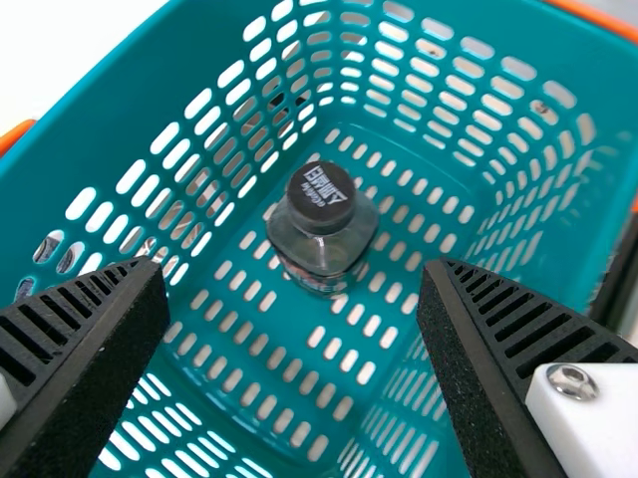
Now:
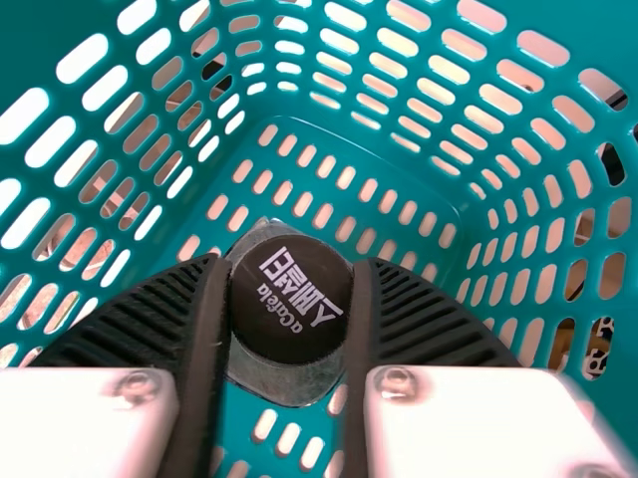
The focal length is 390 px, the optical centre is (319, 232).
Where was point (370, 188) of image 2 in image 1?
[406, 176]
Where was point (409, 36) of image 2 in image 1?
[432, 62]
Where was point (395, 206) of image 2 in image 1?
[425, 190]
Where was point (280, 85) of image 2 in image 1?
[343, 99]
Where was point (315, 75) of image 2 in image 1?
[368, 91]
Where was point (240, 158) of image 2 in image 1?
[311, 152]
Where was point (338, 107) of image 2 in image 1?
[384, 115]
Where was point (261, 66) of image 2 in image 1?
[330, 85]
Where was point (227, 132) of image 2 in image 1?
[303, 131]
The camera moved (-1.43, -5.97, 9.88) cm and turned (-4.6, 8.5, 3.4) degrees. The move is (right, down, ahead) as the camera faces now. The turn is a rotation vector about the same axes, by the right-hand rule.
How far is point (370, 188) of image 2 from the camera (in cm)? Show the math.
Same point in image 1: (406, 176)
Lens distortion: small
Without the rotation = (406, 176) rotated by (4.6, -8.5, -3.4) degrees = (343, 142)
Disparity in y = 142 - 188 = -46 px
Pixels from centre = 142 - 232 = -90 px
Depth = (focal length × move down - pixels from centre × move ahead) / disparity = (390 × (-5.97) - (-90) × 9.88) / (-46) = (-2328.3 - (-889.2)) / (-46) = -1439.1 / (-46) = 31.3 cm
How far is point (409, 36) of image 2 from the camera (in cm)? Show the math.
Same point in image 1: (432, 62)
Lens distortion: small
Without the rotation = (432, 62) rotated by (4.6, -8.5, -3.4) degrees = (363, 24)
Disparity in x = 363 - 409 = -46 px
Pixels from centre = 363 - 319 = 44 px
Depth = (focal length × move right - pixels from centre × move ahead) / disparity = (390 × (-1.43) - 44 × 9.88) / (-46) = (-557.7 - 434.72) / (-46) = -992.42 / (-46) = 21.6 cm
